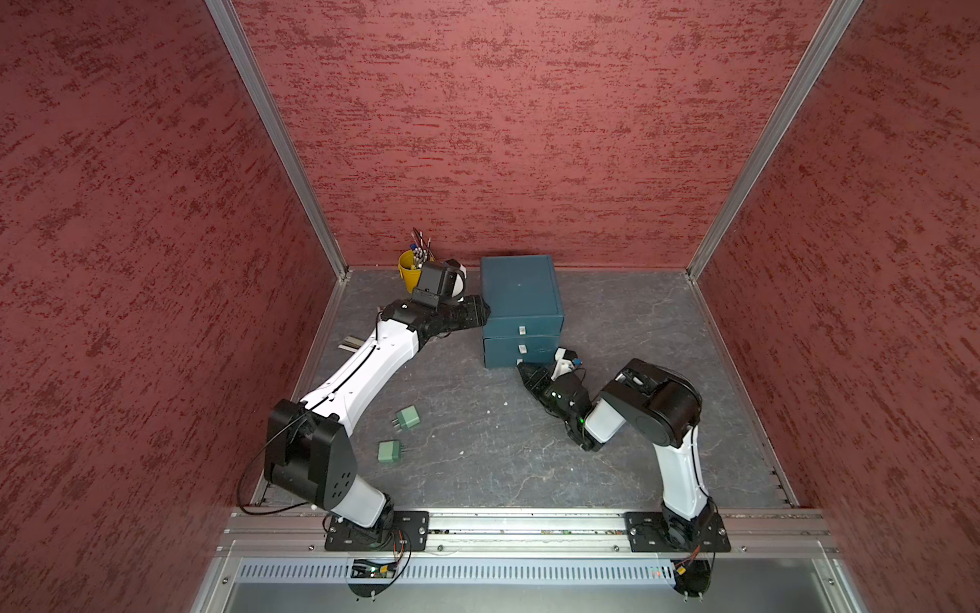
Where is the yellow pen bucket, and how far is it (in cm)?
(405, 260), 113.0 cm
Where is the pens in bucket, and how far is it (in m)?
(422, 253), 1.030 m
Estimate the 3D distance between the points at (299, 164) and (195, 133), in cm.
30.0
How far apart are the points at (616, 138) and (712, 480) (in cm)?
83.3
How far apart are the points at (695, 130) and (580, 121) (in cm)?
29.1
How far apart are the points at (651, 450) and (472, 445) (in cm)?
42.0
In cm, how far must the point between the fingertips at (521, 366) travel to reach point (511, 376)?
4.4
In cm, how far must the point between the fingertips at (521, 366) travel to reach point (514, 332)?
15.0
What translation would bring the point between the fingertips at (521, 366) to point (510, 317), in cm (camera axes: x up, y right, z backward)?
13.2, -3.4, 13.3
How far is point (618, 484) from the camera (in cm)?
82.1
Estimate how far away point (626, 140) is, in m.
0.923
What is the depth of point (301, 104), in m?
0.867
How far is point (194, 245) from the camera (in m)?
0.676
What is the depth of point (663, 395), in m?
0.564
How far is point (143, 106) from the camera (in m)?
0.577
